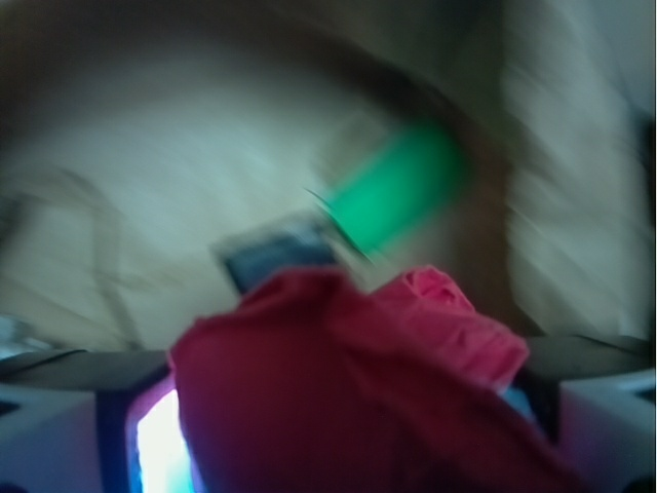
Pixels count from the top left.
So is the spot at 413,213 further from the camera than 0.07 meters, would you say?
Yes
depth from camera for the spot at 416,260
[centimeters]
Approx. 16.0 centimeters
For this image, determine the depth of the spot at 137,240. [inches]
Approx. 5.8 inches
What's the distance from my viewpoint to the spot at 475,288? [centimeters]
Approx. 16.4 centimeters
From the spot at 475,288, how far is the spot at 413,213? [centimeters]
Approx. 4.9 centimeters
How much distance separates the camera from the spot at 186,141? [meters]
Approx. 0.147 meters
